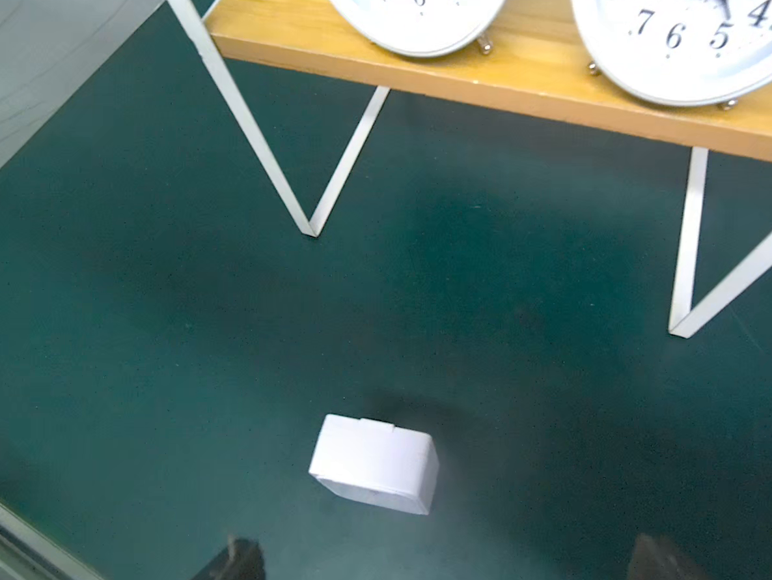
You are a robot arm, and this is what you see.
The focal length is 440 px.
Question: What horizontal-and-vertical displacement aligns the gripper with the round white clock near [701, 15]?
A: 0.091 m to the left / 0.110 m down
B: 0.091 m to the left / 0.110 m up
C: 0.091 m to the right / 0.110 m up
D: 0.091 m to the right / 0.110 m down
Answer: C

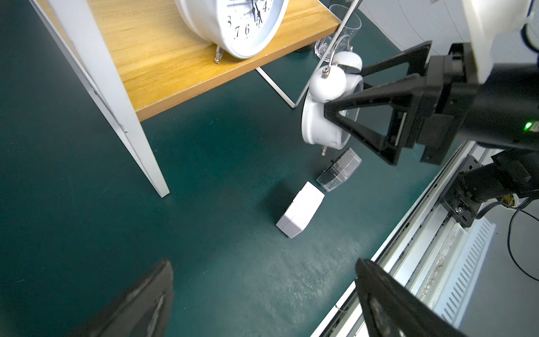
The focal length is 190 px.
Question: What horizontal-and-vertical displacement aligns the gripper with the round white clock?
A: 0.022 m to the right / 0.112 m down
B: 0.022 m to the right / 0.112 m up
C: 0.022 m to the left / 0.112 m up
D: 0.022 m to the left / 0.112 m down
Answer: C

